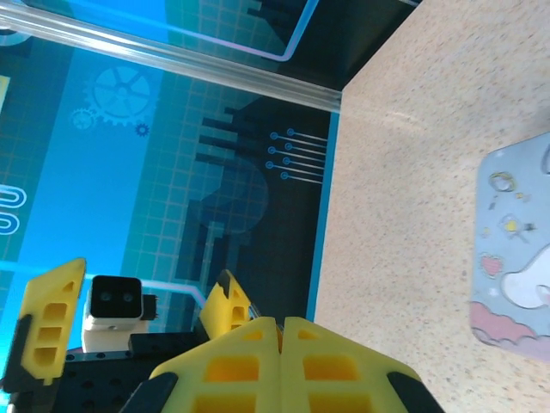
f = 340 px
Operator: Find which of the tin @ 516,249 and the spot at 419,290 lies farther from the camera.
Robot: the spot at 419,290
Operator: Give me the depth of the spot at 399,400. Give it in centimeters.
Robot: 5.4 cm
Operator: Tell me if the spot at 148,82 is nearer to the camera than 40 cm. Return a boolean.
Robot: false
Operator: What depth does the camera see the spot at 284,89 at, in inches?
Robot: 31.9 in
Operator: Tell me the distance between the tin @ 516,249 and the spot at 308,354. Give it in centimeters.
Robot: 19.0 cm
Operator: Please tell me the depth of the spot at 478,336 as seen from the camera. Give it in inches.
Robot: 8.5 in
